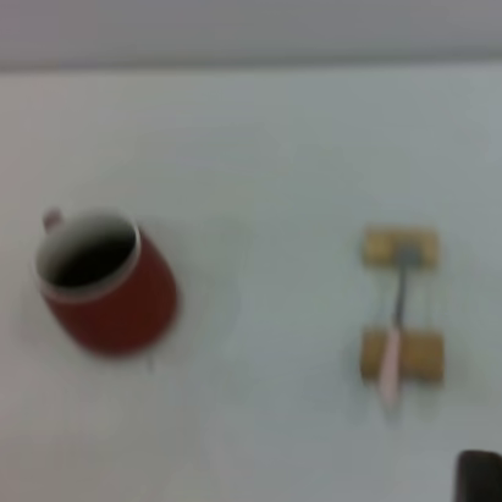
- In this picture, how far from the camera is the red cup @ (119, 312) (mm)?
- It's roughly 554 mm from the lens.
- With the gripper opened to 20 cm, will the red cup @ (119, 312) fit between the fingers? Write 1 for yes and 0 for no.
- 1
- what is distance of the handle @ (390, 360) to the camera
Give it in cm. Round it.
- Depth: 53 cm.
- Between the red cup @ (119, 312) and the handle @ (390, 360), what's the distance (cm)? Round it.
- It comes to 20 cm.
